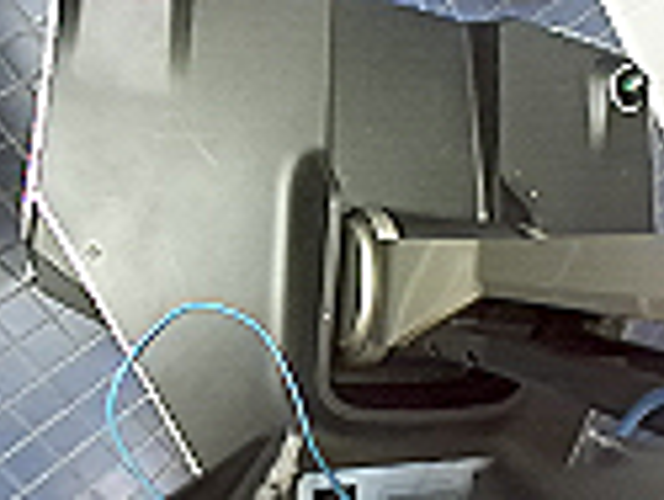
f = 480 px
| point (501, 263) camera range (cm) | 23.6 |
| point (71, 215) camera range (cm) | 35.9 |
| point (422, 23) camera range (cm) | 51.7 |
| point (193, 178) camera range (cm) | 39.1 |
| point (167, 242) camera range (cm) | 37.7 |
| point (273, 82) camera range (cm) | 42.6 |
